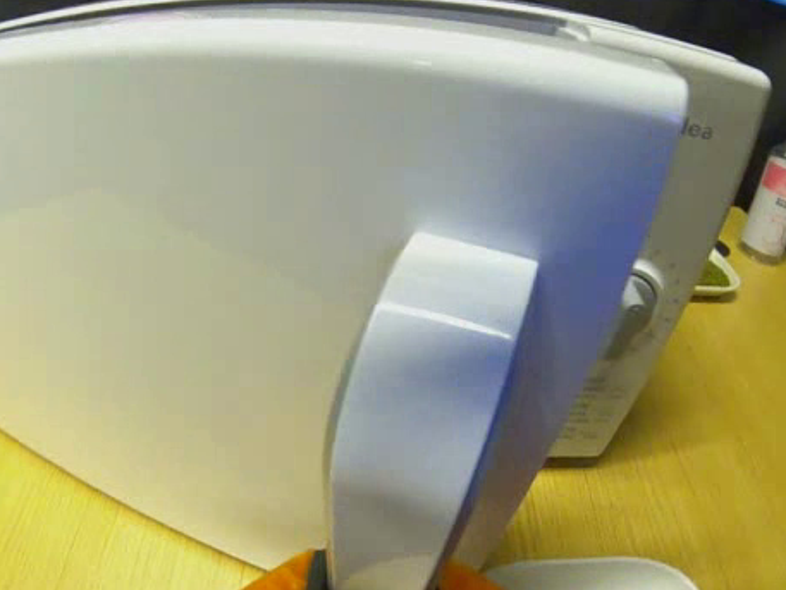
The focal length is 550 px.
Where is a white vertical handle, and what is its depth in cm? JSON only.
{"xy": [441, 338], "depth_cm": 7.1}
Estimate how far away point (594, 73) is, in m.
0.06
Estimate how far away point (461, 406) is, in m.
0.07
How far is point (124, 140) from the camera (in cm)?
9.3
